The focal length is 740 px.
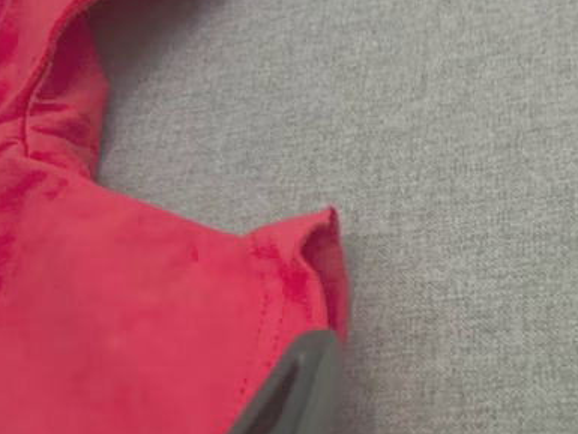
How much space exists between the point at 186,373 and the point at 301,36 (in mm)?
114

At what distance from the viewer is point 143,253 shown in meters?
0.180

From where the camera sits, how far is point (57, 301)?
188 millimetres

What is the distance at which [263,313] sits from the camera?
15.3 centimetres

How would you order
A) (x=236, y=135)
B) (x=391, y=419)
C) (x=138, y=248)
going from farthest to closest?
(x=236, y=135) > (x=138, y=248) > (x=391, y=419)

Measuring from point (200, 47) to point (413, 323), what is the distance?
131 millimetres

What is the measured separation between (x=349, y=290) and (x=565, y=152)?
0.188ft

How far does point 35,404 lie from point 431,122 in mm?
110

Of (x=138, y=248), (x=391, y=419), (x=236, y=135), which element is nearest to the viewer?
(x=391, y=419)

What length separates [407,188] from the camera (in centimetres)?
17.3

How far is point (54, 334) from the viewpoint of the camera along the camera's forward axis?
7.25 inches

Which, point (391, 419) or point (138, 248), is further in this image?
point (138, 248)

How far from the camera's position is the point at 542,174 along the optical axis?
6.19 inches

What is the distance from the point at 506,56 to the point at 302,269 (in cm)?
8.0

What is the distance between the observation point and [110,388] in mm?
166

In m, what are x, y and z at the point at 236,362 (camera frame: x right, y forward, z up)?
(-0.010, 0.148, -0.028)

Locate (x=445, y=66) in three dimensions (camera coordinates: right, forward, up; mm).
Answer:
(40, 192, 39)

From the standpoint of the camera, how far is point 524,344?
13.7cm

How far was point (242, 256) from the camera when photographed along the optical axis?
16.6 cm

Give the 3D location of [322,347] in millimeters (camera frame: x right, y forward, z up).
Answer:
(4, 101, -18)

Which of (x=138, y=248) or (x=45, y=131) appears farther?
(x=45, y=131)

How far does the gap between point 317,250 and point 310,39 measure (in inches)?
3.47
